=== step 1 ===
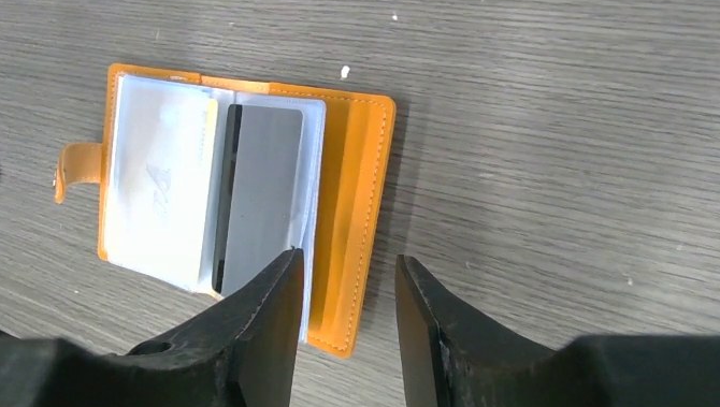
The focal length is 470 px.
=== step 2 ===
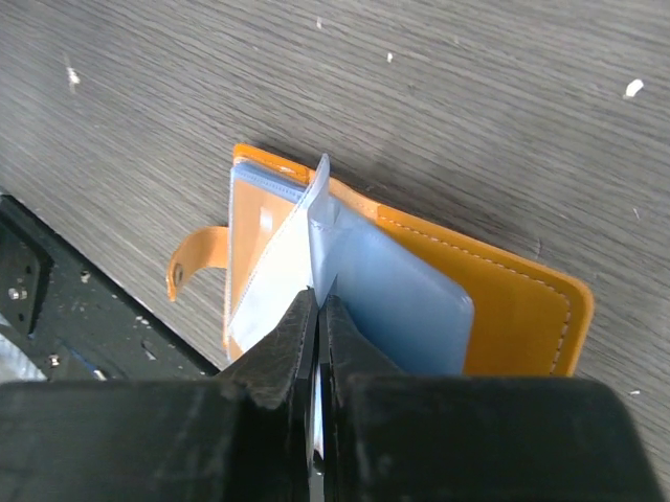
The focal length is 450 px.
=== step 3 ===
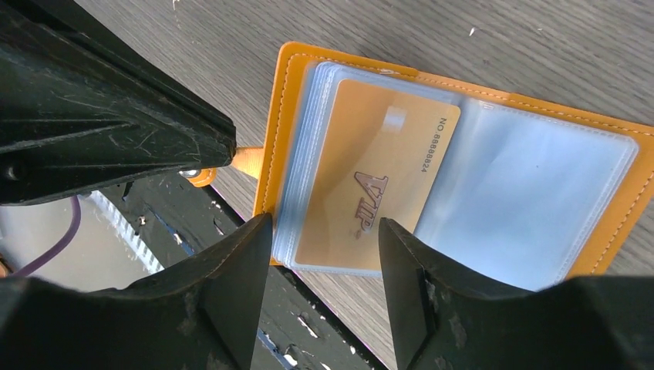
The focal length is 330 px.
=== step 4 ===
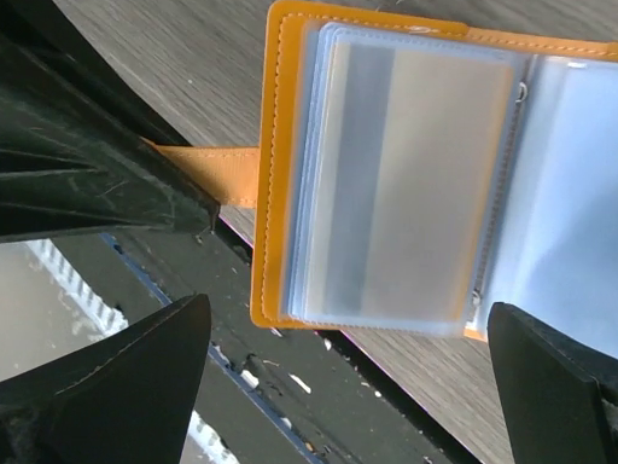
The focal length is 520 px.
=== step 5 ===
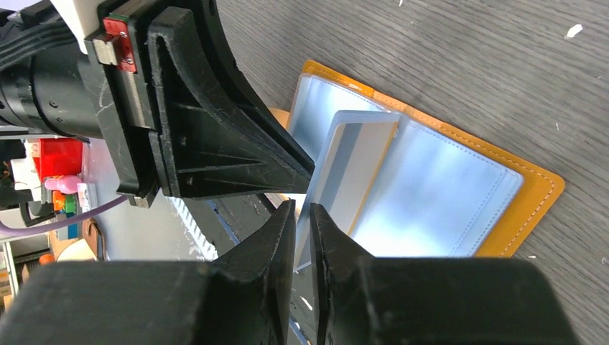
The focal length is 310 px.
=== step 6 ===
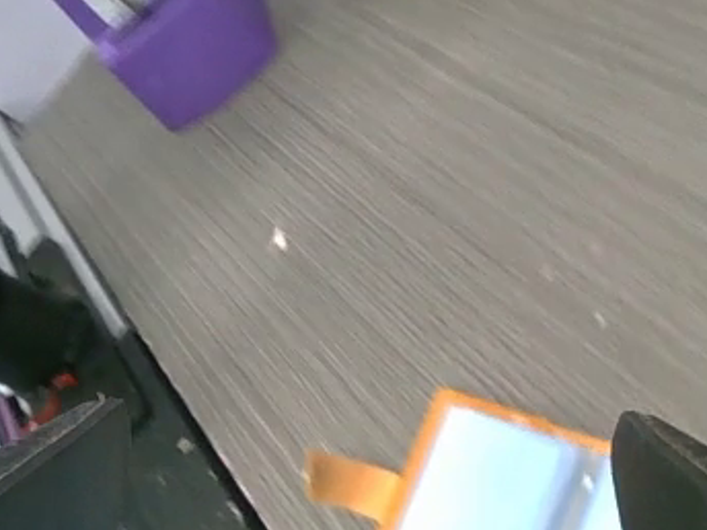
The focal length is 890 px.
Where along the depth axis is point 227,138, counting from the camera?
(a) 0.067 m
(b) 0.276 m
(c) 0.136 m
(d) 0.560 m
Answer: (d)
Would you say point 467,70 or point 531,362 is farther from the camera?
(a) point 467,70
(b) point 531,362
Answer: (a)
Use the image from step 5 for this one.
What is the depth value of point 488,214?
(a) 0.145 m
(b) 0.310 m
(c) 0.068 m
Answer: (a)
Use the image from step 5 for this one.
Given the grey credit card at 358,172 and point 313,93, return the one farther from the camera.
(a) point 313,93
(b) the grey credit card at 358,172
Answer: (a)
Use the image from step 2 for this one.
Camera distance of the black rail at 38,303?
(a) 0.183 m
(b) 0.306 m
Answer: (b)
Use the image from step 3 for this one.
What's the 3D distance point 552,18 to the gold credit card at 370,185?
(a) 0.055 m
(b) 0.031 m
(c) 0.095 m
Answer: (c)
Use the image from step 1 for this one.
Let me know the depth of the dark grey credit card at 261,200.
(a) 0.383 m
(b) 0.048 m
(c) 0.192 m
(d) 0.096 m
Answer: (c)
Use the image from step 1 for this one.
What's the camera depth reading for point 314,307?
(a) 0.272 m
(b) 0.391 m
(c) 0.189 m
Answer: (c)
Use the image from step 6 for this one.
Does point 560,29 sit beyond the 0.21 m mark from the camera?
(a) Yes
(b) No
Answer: (a)
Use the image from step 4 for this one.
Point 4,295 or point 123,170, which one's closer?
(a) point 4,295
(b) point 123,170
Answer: (b)
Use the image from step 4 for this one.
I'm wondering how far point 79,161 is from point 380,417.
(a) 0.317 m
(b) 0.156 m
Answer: (b)
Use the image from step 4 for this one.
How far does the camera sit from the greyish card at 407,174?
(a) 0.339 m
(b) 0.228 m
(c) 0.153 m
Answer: (c)
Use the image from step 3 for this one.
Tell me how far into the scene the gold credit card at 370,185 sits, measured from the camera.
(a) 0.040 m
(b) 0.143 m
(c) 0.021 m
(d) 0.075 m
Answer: (b)
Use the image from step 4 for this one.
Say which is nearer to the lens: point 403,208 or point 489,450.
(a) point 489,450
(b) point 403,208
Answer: (b)
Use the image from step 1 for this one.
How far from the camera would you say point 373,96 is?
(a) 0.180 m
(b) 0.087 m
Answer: (a)
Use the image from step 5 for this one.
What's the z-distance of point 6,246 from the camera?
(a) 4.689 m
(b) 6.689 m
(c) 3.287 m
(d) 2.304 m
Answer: (c)
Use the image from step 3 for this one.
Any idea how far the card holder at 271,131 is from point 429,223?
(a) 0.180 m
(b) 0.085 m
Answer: (b)
